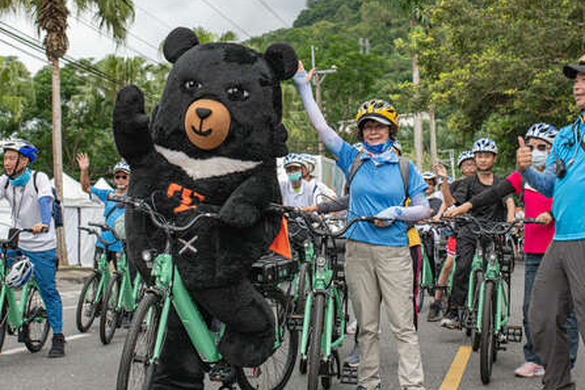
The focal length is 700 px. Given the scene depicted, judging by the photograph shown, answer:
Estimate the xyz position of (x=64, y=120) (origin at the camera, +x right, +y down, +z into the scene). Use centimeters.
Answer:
(-1259, -416, 3955)

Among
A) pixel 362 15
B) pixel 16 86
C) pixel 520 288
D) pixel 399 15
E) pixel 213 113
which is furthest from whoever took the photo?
pixel 362 15

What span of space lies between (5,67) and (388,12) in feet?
58.4

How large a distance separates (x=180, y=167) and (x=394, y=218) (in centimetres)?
154

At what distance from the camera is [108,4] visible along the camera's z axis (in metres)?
18.6

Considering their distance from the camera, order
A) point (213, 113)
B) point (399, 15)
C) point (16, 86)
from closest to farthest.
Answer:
point (213, 113), point (16, 86), point (399, 15)

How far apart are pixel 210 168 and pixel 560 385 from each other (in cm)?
278

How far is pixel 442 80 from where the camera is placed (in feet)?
71.2

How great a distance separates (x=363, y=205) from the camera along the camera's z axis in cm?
501

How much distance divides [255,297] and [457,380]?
1985 millimetres

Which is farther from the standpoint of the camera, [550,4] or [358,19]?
[358,19]

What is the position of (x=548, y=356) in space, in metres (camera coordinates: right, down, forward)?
(1.69, 1.06, 4.55)

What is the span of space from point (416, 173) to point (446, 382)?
1.77 m

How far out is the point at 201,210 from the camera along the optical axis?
4.69m

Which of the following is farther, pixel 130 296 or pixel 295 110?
pixel 295 110

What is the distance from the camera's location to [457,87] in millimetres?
20560

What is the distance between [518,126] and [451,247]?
13.7m

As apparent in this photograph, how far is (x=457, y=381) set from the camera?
565cm

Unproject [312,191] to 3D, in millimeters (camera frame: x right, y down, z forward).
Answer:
(259, -51, 8848)

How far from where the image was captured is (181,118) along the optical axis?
4945mm

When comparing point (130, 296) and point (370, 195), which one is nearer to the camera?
point (370, 195)

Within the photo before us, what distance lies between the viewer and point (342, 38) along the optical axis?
43859 millimetres

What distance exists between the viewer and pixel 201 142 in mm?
4902
